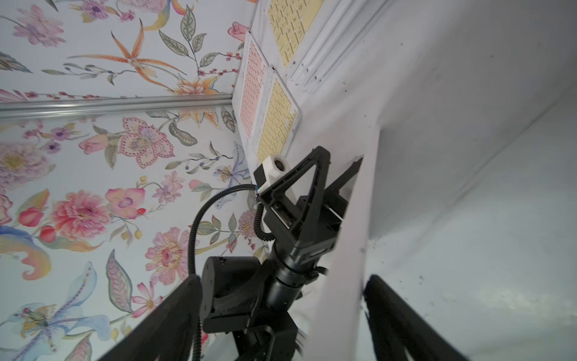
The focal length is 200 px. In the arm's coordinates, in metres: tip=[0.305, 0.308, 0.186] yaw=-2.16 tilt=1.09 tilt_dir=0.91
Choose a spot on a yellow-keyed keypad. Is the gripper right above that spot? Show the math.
Yellow-keyed keypad: at (291, 14)
Going straight down, the gripper lands at: (467, 199)
Gap right in the picture ≈ -0.228 m
Gap up in the picture ≈ 0.163 m
Picture right, in the arm's axes = (cos(yaw), sin(yaw)) = (cos(-2.16), sin(-2.16)) = (-0.556, -0.831)
Picture up, in the arm's axes = (-sin(yaw), cos(yaw)) = (0.831, -0.556)
Move = gap right × picture right + gap up × picture up = -0.228 × (-0.556, -0.831) + 0.163 × (0.831, -0.556) = (0.262, 0.099) m
New position = tip + move = (0.305, 0.308) + (0.262, 0.099) = (0.567, 0.407) m
Length of the move = √(0.262² + 0.099²) = 0.280 m
Lined up (within 0.02 m)? 0.280 ≥ 0.02, so no
